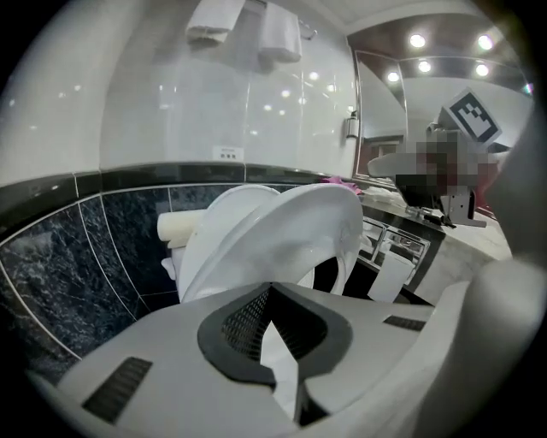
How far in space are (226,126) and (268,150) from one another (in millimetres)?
166

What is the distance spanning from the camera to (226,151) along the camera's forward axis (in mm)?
365

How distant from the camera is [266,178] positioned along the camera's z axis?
1.509 ft

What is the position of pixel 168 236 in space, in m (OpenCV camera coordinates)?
(-0.257, 0.050, 0.272)

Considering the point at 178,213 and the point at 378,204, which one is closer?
the point at 178,213

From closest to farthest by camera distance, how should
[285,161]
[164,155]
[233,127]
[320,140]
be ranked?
1. [164,155]
2. [233,127]
3. [285,161]
4. [320,140]

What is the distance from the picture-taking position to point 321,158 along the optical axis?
56.9 cm

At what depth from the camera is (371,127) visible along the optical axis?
2.052 feet

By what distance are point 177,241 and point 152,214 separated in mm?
140

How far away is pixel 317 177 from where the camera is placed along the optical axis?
58.9cm

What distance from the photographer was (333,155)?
0.603 metres

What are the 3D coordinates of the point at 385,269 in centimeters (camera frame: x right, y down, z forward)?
(39.4, 18.1, 34.3)

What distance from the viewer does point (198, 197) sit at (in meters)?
0.366

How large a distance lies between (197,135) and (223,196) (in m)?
0.246

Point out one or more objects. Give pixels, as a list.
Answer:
- toilet seat (291, 230)

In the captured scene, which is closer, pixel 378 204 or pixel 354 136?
pixel 378 204

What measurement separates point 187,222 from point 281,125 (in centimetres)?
45.3

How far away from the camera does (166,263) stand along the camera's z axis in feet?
0.878
